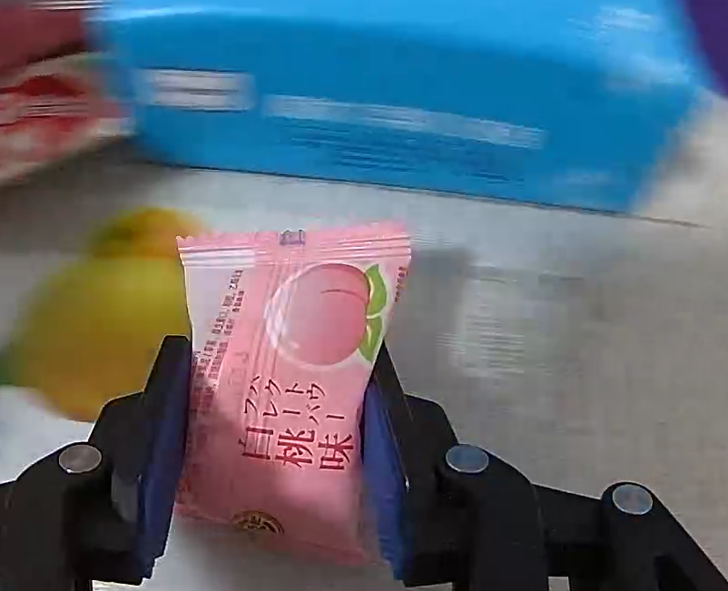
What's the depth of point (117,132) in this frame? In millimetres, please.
It's roughly 141 millimetres from the lens.
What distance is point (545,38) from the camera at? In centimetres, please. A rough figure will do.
Its depth is about 11 centimetres.
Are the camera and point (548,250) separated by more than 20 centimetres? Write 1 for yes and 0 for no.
0
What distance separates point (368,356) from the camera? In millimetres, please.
I'd estimate 107 millimetres.
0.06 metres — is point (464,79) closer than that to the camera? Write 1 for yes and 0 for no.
0
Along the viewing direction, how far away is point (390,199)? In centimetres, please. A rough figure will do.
Looks like 16 centimetres.
